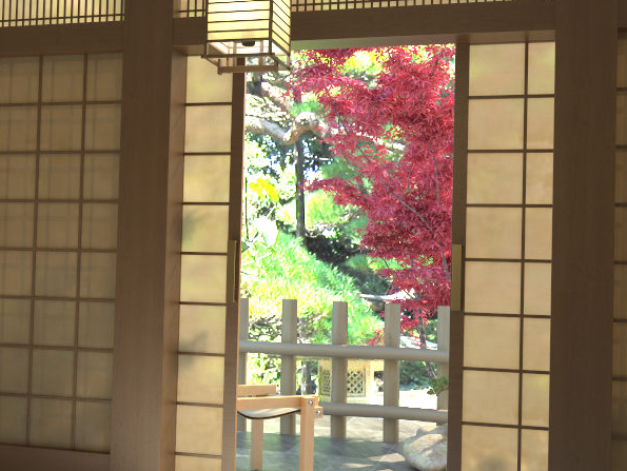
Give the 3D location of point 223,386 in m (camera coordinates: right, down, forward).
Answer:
(-0.44, 0.74, 4.58)

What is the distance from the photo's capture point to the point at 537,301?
425 cm

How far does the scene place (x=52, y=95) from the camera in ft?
15.6

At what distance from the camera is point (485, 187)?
433 cm

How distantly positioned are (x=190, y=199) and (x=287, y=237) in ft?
19.5

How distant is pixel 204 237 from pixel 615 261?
6.35 ft

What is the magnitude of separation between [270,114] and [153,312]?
21.0 feet

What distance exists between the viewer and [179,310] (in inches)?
184

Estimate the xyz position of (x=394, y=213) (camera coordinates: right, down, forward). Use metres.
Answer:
(0.65, -0.18, 7.52)

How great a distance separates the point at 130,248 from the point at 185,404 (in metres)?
0.83

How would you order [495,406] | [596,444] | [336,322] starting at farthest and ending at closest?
[336,322] → [495,406] → [596,444]

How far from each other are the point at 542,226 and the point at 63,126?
95.1 inches

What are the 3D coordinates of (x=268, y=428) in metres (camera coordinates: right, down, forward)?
(-0.39, 1.65, 7.96)

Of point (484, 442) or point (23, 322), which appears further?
point (23, 322)

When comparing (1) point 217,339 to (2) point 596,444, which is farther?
(1) point 217,339

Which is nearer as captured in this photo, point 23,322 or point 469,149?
point 469,149

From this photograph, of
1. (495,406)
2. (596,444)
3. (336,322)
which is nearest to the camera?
(596,444)

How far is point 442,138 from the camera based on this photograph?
702 centimetres

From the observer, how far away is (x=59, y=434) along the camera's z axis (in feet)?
15.4

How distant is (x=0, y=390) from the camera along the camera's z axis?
15.7ft

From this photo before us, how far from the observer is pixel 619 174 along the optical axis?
4.08m

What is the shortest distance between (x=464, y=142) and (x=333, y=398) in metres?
3.26

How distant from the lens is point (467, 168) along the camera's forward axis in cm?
435
